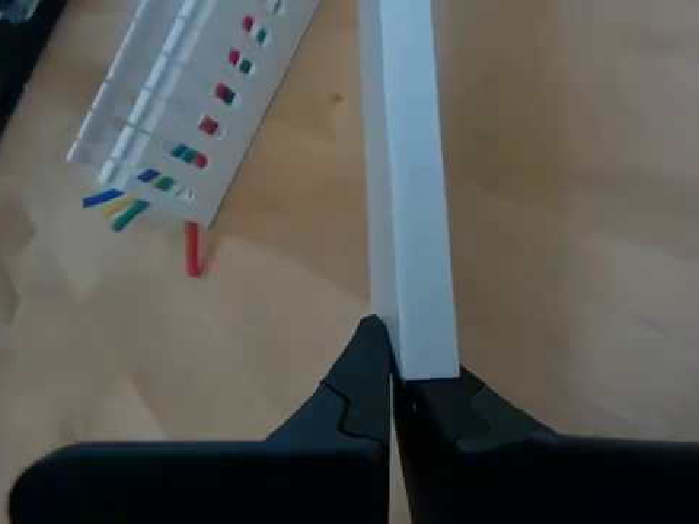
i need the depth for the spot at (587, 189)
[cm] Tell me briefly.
Somewhere near 10.8 cm.
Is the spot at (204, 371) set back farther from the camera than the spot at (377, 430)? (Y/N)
Y
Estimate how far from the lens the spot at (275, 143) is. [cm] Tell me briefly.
19.0 cm.
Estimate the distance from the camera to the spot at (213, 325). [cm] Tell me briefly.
Estimated at 18.2 cm.
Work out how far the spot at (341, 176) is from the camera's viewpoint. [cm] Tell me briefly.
Estimated at 16.0 cm.
